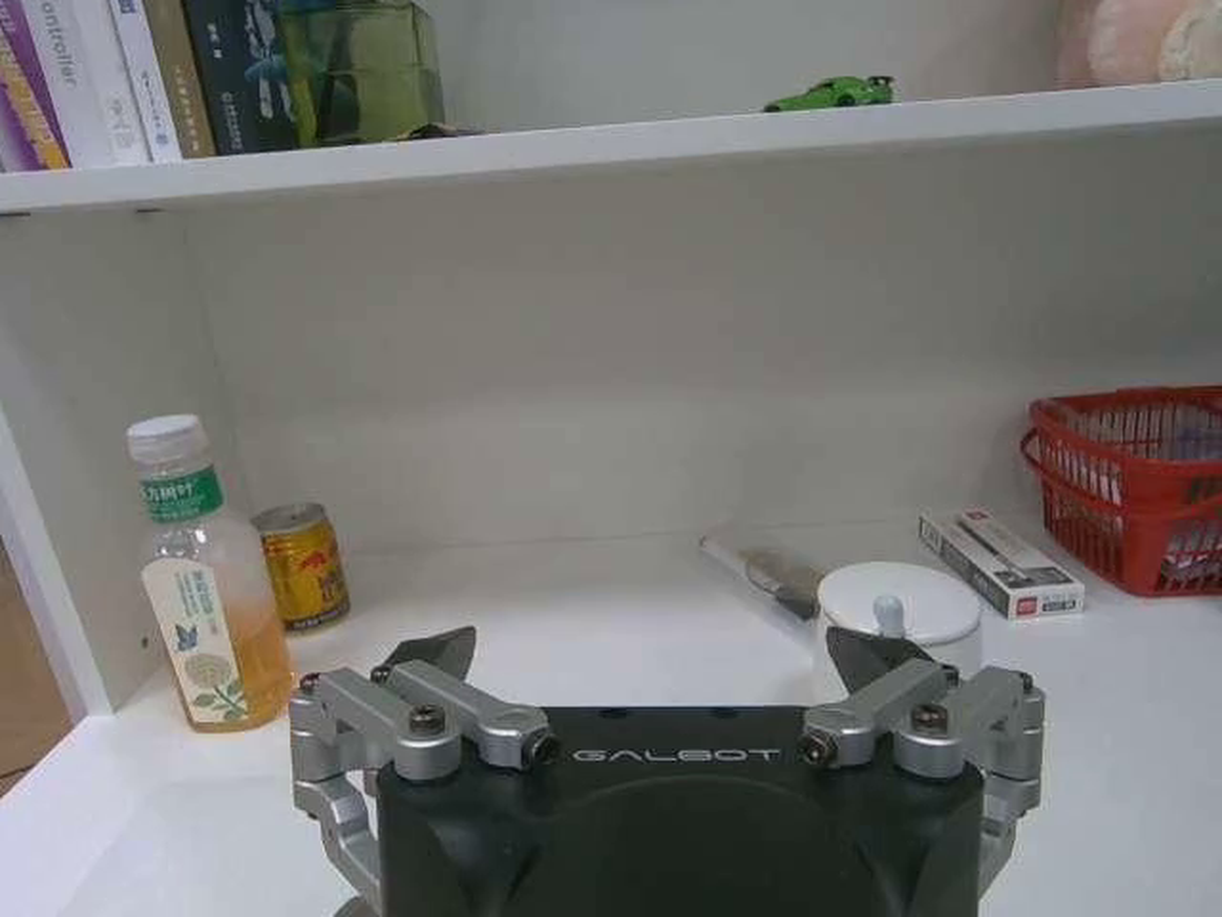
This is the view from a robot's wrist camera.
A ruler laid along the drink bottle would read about 206 millimetres.
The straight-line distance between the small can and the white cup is 435 millimetres.
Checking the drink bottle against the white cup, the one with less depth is the white cup.
